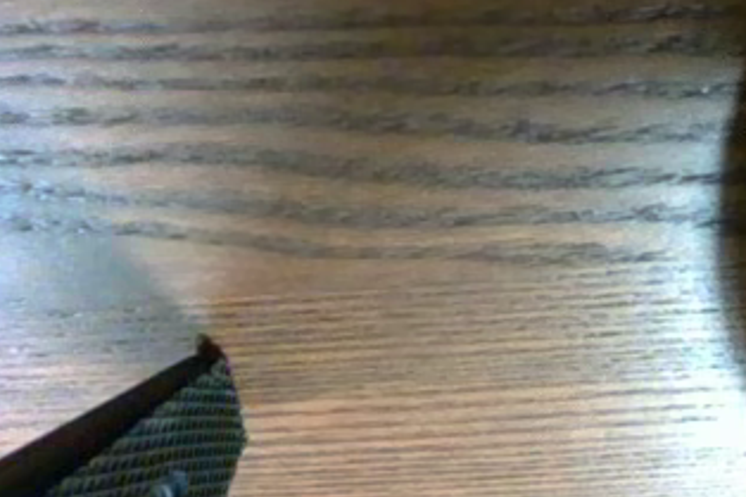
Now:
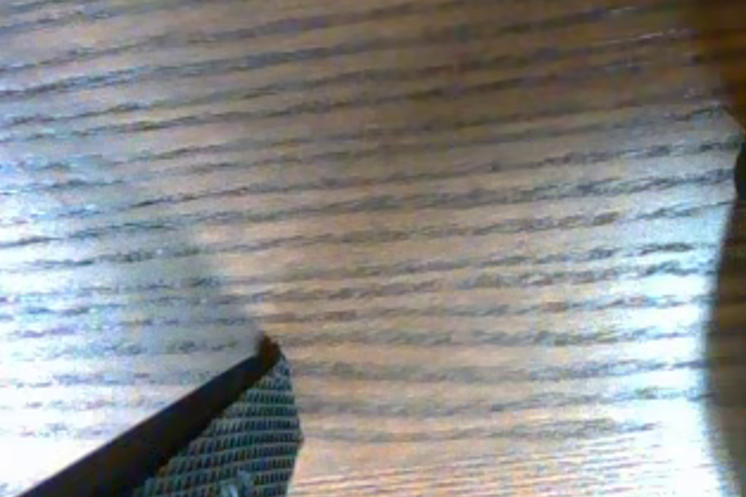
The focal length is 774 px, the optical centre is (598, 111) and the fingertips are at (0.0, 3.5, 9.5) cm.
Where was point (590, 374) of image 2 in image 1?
[580, 185]
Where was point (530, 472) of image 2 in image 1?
[502, 305]
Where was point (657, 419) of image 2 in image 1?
[658, 247]
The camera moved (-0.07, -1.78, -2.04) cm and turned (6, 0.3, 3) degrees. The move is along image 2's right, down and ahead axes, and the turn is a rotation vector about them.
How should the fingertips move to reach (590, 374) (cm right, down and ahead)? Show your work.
In image 1: (580, 185)
Lens distortion: small
With the camera's turn undone = (580, 185) rotated by (-6, -0.3, -3) degrees = (582, 269)
Disparity in y = 269 - 374 = -105 px
Pixels from centre = 269 - 111 = 158 px
Depth = (focal length * move down - pixels from centre * move ahead) / disparity = (774 * (-1.78) - 158 * (-2.04)) / (-105) = (-1377.72 - (-322.32)) / (-105) = -1055.4 / (-105) = 10.1 cm
Right of the camera = (x - centre x) * depth / focal length = (590 - 598) * 10.1 / 774 = -0.1 cm
Down from the camera = (y - centre y) * depth / focal length = (374 - 111) * 10.1 / 774 = 3.4 cm
From the fingertips = (right, down, depth) - fingertips = (-0.1, 3.4, 10.1) - (0.0, 3.5, 9.5) = (-0.1, -0.1, 0.6) cm
Between the fingers? maybe
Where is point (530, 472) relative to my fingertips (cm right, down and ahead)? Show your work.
In image 1: (502, 305)
Lens distortion: small
With the camera's turn undone = (502, 305) rotated by (-6, -0.3, -3) degrees = (507, 399)
Disparity in y = 399 - 472 = -73 px
Pixels from centre = 399 - 111 = 288 px
Depth = (focal length * move down - pixels from centre * move ahead) / disparity = (774 * (-1.78) - 288 * (-2.04)) / (-73) = (-1377.72 - (-587.52)) / (-73) = -790.2 / (-73) = 10.8 cm
Right of the camera = (x - centre x) * depth / focal length = (530 - 598) * 10.8 / 774 = -0.9 cm
Down from the camera = (y - centre y) * depth / focal length = (472 - 111) * 10.8 / 774 = 5.0 cm
From the fingertips = (right, down, depth) - fingertips = (-0.9, 5.0, 10.8) - (0.0, 3.5, 9.5) = (-0.9, 1.5, 1.3) cm
Between the fingers? no
